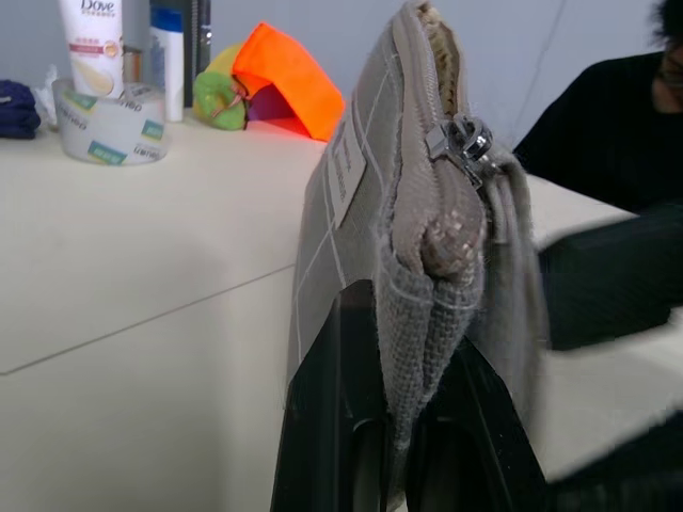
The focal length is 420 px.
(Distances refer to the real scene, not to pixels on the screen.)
Between point (x=221, y=332) and point (x=497, y=250), the distance is 0.183 meters.
Looking through the camera, point (x=456, y=53) is about 0.112 meters away.
Straight-line distance, point (x=488, y=433) to point (x=211, y=288): 0.233 meters.
Relative to the camera, point (x=409, y=384) sits at a depth of 0.059 meters.
